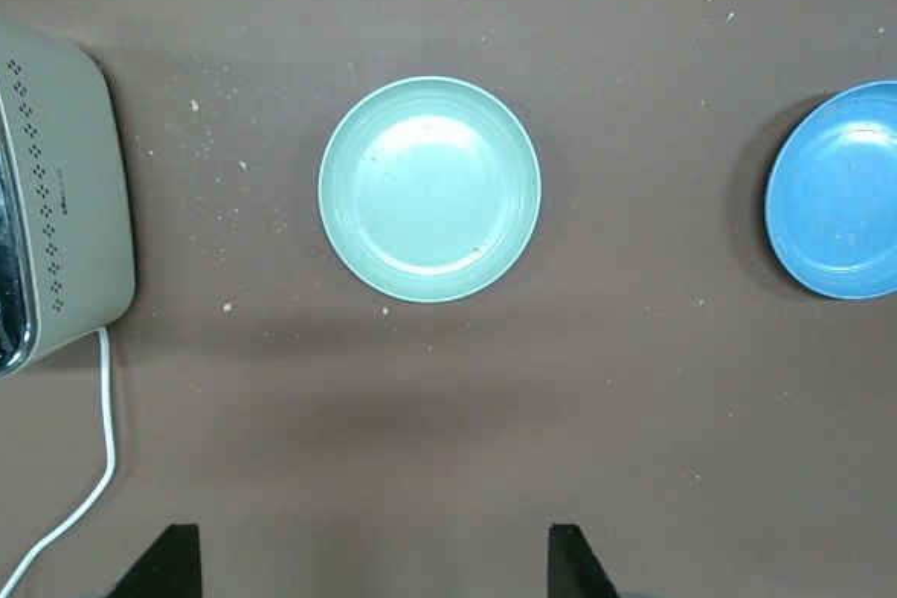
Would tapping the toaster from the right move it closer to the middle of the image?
No.

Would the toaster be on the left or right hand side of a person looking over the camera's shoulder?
Left.

